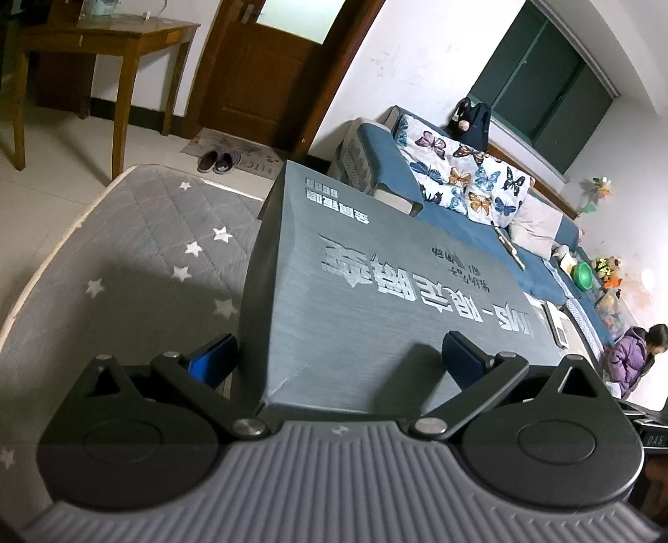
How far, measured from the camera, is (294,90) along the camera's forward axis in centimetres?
183.2

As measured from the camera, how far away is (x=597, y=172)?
2.355 meters

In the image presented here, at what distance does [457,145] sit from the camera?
169.5cm

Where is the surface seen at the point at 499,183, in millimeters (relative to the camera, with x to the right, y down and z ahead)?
(1070, -527, 1860)

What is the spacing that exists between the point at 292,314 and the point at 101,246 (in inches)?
12.49

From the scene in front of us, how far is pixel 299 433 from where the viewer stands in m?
0.057

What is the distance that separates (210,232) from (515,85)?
2.987m

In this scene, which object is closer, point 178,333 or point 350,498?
point 350,498

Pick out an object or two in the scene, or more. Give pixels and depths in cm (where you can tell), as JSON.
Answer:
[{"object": "large grey box", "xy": [376, 292]}, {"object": "blue sofa", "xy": [456, 224], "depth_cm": 165.2}, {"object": "child", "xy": [635, 359]}, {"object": "grey star-patterned cover", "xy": [138, 251], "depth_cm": 31.2}, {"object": "wooden table", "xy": [105, 42]}]

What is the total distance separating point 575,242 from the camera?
2.370m

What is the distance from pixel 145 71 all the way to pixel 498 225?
102.71 inches

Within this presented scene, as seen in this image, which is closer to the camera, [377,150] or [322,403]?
[322,403]

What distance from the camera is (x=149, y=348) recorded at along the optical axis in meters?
0.246

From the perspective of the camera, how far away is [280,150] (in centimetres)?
213.1

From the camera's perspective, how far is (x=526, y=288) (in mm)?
1671

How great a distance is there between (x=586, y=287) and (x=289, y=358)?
293.4 centimetres

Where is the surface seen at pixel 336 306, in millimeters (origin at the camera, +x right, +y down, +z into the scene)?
(-2, 18, 127)

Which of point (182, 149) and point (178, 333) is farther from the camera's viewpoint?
point (182, 149)
